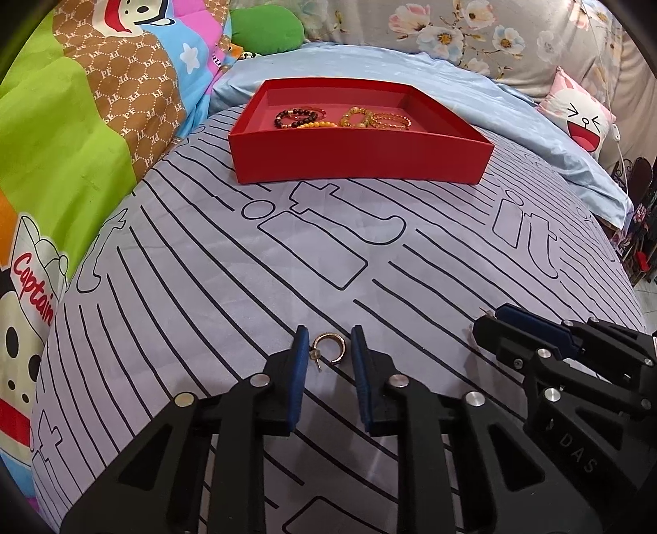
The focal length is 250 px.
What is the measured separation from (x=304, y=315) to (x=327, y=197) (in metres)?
0.101

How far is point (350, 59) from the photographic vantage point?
0.559m

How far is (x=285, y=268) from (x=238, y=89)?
15.70 inches

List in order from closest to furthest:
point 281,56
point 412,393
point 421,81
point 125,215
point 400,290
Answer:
point 412,393 → point 400,290 → point 125,215 → point 421,81 → point 281,56

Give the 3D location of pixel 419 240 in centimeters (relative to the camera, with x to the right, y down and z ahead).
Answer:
(6.5, -1.9, 17.1)

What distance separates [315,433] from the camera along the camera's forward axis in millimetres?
98

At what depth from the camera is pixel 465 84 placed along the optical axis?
0.570 metres

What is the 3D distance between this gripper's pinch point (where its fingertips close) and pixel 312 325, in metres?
0.009

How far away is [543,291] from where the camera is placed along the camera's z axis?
14.8 centimetres

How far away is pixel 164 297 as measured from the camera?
134 millimetres

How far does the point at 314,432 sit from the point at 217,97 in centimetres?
50.5

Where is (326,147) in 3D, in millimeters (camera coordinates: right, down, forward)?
(-2, -94, 184)

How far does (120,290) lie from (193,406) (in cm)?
13.0

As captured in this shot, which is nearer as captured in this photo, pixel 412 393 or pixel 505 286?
pixel 412 393

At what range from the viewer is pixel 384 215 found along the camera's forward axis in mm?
184

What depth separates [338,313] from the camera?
0.137 meters

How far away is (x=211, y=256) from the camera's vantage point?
15.5 centimetres

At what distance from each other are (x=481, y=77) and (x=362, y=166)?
3.858ft

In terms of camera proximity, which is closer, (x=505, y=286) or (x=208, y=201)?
(x=505, y=286)

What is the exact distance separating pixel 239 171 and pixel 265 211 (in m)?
0.049

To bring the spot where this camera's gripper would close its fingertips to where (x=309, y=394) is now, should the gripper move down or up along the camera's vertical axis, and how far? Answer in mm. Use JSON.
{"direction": "down", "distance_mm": 27}

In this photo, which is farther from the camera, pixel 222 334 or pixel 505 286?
pixel 505 286

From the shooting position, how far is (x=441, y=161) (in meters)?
0.199

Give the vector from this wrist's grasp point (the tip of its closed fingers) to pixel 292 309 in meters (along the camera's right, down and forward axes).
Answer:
(-0.019, -0.012, 0.006)

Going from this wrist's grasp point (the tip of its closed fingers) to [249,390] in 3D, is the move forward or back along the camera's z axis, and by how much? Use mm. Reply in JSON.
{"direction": "back", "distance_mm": 60}

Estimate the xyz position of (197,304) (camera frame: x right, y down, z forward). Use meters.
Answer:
(-0.077, 0.022, 0.134)

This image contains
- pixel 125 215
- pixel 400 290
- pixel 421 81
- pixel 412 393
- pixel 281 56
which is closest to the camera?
pixel 412 393
